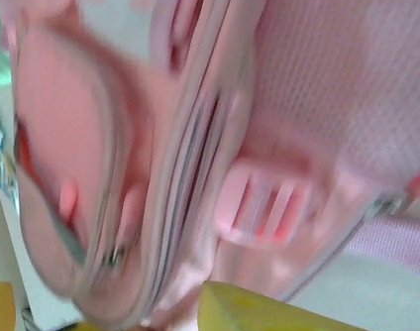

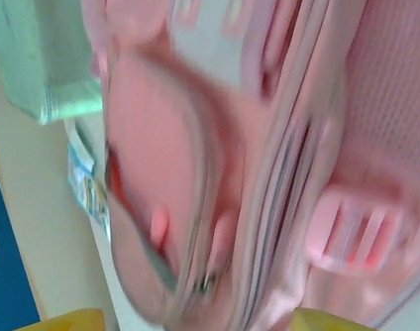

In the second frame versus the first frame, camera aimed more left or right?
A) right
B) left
B)
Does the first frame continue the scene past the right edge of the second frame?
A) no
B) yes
B)
